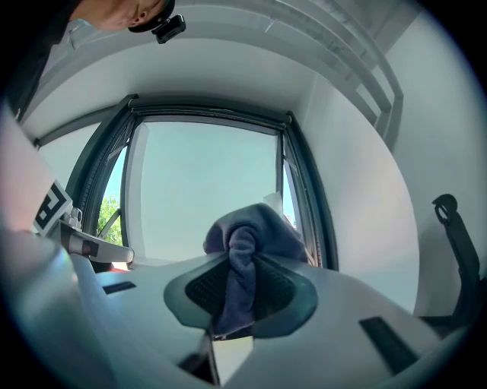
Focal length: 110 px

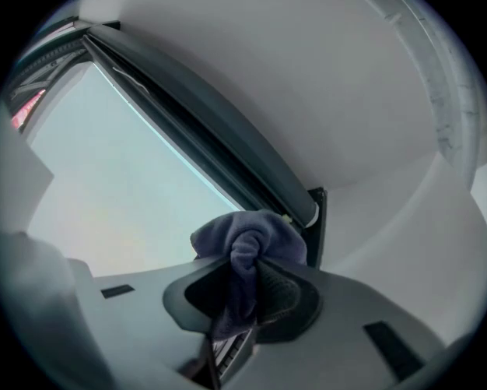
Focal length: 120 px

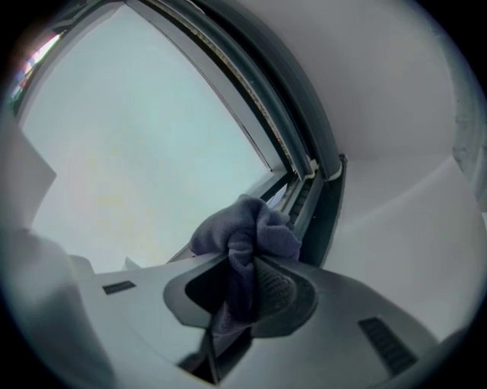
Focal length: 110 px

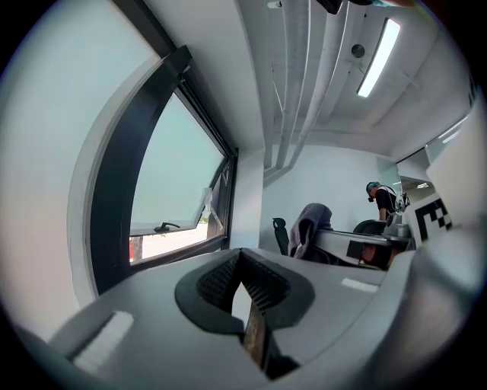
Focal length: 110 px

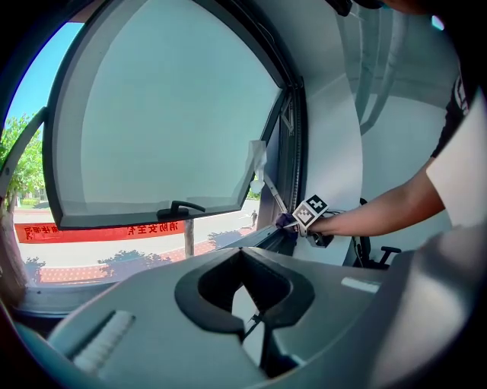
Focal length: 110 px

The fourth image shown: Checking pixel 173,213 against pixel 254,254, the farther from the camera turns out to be pixel 173,213.
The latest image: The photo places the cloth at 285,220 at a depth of 45.4 cm.
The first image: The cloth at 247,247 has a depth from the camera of 9.2 cm.
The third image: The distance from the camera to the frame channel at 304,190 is 15.3 cm.
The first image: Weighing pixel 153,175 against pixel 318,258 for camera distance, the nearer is pixel 318,258.
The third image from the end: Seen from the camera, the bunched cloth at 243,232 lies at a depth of 9.6 cm.
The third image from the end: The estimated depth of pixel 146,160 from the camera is 16.7 cm.
